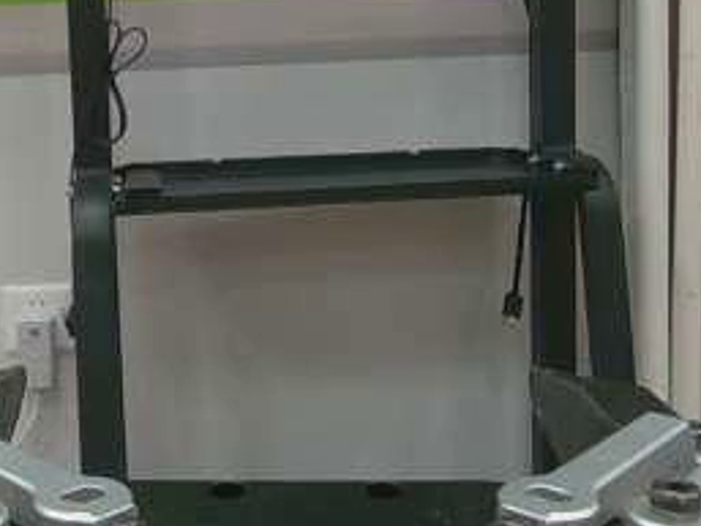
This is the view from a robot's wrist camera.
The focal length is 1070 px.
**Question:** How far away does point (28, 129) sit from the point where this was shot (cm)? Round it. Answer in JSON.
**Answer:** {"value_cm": 126}

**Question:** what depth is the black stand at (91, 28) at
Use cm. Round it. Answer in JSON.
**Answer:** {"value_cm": 111}

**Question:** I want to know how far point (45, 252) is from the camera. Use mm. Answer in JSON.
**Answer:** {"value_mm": 1291}

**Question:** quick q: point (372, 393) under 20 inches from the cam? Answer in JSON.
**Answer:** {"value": false}

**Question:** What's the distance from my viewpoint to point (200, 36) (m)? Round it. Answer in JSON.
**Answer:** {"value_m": 1.27}

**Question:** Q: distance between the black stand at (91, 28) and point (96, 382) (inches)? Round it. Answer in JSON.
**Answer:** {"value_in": 15}

